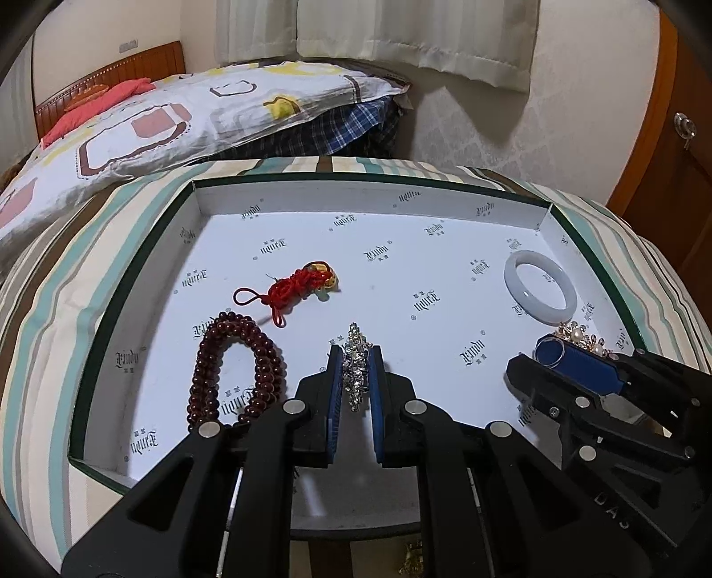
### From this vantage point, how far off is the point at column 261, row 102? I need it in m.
approx. 0.479 m

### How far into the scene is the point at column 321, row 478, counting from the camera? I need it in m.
approx. 0.095 m

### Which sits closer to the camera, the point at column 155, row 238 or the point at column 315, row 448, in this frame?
the point at column 315, row 448

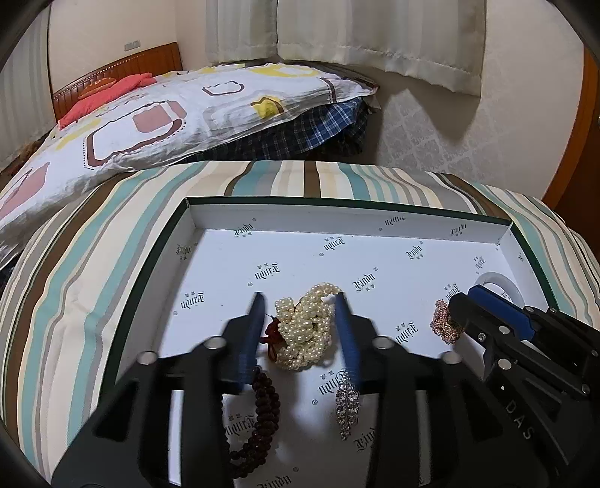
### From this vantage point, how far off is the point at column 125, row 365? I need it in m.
approx. 0.091 m

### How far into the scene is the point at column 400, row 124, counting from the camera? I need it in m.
approx. 0.718 m

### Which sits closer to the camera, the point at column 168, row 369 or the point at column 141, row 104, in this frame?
the point at column 168, row 369

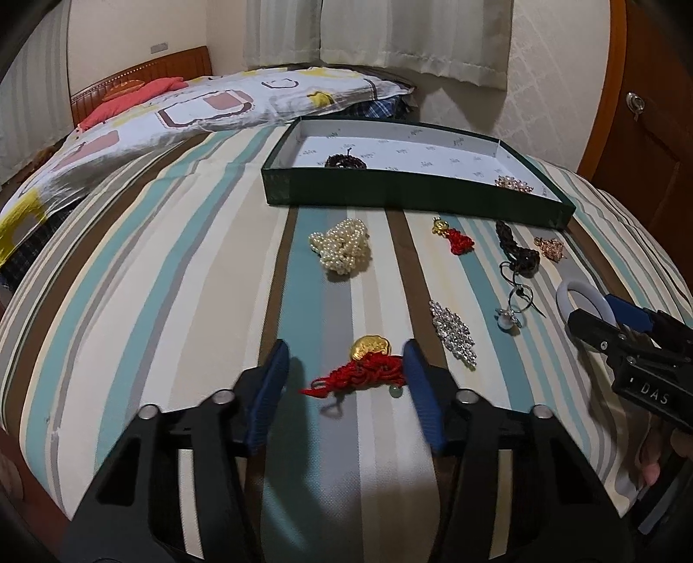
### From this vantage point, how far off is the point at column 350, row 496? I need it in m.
approx. 0.083 m

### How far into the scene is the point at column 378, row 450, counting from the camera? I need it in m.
approx. 0.098 m

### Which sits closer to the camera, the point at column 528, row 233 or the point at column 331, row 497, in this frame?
the point at column 331, row 497

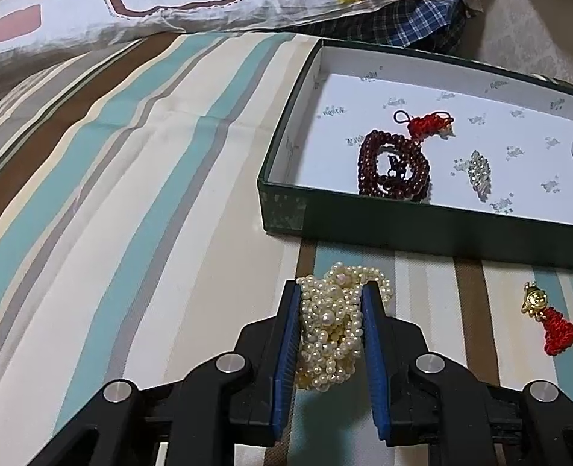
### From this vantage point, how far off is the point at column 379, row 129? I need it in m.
approx. 0.262 m

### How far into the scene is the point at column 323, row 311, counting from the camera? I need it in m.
approx. 0.116 m

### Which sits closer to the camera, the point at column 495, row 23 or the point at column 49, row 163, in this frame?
the point at column 49, row 163

